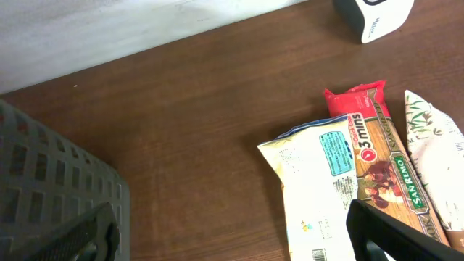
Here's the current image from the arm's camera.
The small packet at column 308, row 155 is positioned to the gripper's right.
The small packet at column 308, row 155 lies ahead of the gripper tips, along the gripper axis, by 0.208 m.
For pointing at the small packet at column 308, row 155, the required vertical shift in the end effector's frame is down.
